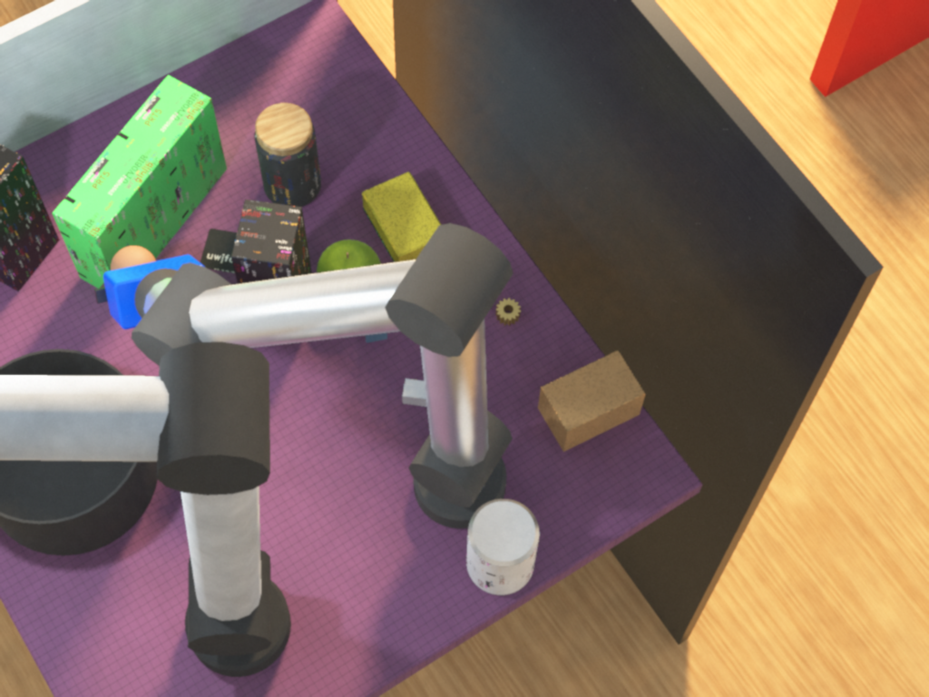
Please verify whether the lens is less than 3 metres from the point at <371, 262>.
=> Yes.
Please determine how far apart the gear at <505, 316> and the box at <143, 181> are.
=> About 0.44 metres.
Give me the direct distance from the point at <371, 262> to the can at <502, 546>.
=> About 0.39 metres.
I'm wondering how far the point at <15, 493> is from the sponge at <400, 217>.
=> About 0.54 metres.
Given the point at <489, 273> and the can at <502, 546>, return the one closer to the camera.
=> The point at <489, 273>.
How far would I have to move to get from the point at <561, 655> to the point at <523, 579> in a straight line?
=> About 0.93 metres.
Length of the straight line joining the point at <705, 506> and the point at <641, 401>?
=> About 0.41 metres.
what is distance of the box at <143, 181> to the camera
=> About 1.80 metres.
